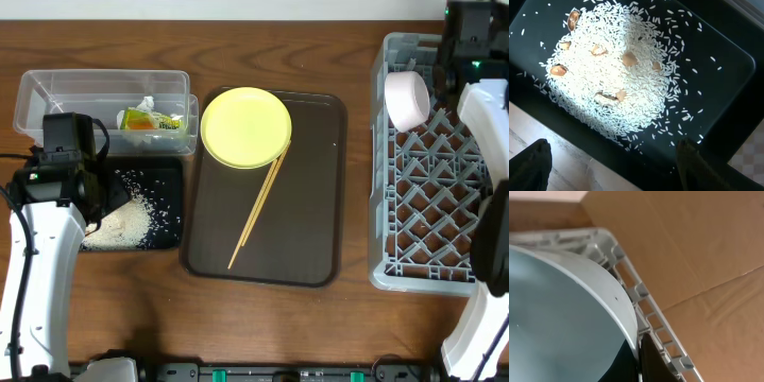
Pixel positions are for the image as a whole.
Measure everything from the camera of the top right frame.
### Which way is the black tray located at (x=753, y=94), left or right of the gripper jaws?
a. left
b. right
b. right

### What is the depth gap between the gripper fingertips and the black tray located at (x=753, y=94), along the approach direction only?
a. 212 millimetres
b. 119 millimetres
b. 119 millimetres

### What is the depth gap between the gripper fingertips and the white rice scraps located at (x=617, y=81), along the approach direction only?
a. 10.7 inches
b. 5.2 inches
b. 5.2 inches

